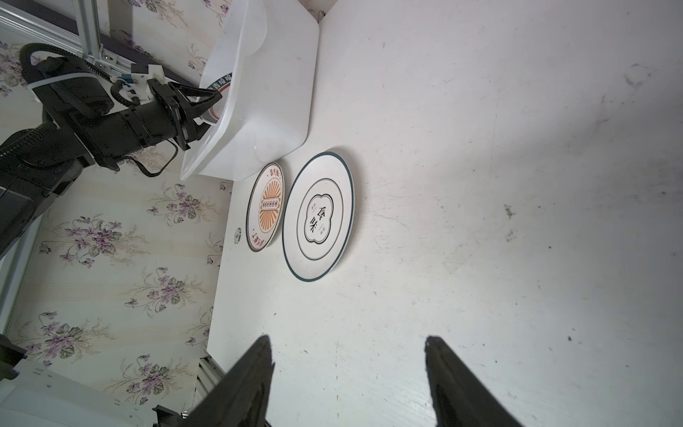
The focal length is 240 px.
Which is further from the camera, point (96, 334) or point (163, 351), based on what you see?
point (163, 351)

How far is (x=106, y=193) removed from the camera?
0.624 m

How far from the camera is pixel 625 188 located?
141 millimetres

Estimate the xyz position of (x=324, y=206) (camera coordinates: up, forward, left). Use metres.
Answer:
(0.007, 0.357, 0.031)

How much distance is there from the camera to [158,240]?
0.681 m

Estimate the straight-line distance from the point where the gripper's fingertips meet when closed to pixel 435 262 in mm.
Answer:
151

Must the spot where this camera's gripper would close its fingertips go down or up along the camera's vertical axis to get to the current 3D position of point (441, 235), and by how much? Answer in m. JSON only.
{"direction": "up", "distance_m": 0.030}

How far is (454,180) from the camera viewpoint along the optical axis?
22.1cm

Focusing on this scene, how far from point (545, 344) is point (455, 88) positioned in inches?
8.37

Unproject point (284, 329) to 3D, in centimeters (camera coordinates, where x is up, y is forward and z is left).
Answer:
(-17.9, 38.8, 9.9)

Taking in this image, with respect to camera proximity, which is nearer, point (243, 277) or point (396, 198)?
point (396, 198)

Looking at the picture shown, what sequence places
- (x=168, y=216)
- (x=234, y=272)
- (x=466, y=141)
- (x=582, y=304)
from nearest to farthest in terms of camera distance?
(x=582, y=304), (x=466, y=141), (x=234, y=272), (x=168, y=216)

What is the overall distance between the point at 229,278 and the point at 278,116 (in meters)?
0.438

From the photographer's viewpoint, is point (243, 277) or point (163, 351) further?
point (163, 351)

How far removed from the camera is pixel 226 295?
626 mm

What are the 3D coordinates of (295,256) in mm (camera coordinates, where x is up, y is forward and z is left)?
(-67, 382, 80)

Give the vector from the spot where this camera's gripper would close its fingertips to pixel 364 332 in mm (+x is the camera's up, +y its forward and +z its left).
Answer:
(-74, 171, -21)

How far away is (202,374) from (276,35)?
78.6 centimetres

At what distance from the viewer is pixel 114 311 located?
60.2 centimetres

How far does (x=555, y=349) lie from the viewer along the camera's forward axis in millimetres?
150

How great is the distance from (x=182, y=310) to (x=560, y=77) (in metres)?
0.893

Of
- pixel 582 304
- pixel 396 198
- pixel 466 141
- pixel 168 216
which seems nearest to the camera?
pixel 582 304

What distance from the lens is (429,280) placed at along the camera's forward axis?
220mm

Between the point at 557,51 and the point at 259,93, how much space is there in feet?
1.158

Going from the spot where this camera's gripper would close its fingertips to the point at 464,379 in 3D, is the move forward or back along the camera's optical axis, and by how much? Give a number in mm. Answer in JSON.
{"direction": "back", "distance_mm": 24}

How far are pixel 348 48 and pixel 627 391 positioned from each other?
0.465 metres

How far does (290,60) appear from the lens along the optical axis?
16.45 inches
